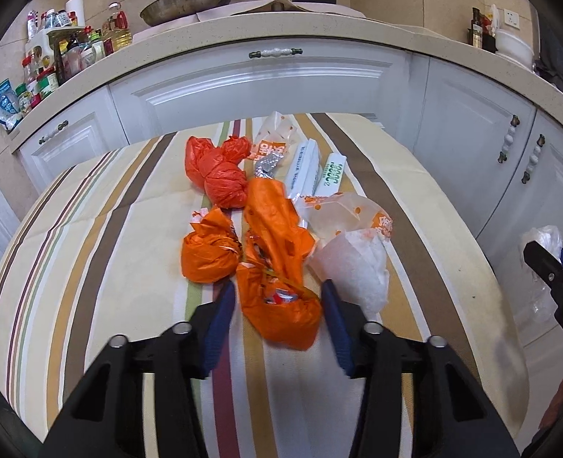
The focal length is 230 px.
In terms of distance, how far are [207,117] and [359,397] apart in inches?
22.47

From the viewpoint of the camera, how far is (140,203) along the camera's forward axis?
0.760 ft

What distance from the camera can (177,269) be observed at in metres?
0.17

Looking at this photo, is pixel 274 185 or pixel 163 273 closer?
pixel 274 185

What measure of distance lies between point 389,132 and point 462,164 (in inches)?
10.97

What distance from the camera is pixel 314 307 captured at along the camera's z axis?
106 millimetres

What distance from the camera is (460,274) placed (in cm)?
14.0

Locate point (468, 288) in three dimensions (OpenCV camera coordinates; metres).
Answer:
(0.151, 0.048, 0.130)

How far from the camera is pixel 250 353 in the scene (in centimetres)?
12.1

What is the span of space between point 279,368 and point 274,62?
557 mm

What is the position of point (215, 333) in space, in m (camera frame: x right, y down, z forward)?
(-0.027, 0.042, 0.082)

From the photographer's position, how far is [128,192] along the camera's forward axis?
251mm

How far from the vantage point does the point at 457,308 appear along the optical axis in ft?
0.40

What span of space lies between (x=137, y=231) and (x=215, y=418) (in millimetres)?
189

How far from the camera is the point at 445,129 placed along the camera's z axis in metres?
0.46

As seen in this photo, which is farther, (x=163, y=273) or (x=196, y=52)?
(x=196, y=52)

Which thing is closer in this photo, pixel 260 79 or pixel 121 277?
pixel 121 277

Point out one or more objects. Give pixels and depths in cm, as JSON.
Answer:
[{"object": "long orange bag", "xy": [278, 227], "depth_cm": 10.8}, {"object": "striped tablecloth", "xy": [95, 220], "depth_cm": 22.0}, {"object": "red bag", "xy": [219, 168], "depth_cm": 18.8}, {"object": "crumpled orange bag", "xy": [208, 253], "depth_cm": 13.5}, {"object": "white paper wad", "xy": [355, 263], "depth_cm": 11.6}]
